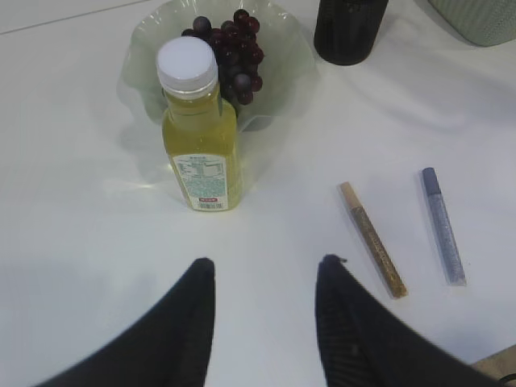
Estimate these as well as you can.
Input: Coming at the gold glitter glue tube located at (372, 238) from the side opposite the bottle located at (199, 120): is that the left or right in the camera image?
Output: right
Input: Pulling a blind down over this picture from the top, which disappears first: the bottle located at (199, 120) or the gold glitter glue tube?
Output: the bottle
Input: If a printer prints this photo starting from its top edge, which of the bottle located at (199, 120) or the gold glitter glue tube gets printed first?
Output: the bottle
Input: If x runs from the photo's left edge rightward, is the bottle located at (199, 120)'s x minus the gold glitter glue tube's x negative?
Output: yes
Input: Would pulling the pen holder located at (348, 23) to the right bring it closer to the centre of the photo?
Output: no
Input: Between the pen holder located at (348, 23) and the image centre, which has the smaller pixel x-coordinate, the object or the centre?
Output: the centre
